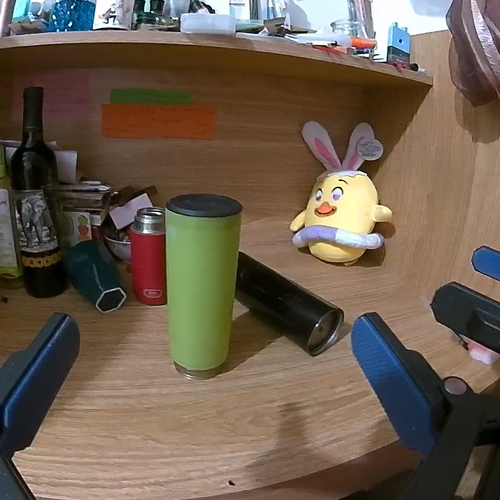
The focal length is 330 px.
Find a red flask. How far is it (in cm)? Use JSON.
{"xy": [146, 232], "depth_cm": 41.6}
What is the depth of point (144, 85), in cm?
55.3
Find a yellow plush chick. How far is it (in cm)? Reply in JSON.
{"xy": [336, 222], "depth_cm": 55.9}
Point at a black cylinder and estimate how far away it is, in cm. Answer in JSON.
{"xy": [307, 319], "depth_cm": 34.5}
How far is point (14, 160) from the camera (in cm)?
37.3
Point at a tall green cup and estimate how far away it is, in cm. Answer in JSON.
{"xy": [203, 225], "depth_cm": 25.8}
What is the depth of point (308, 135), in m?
0.634
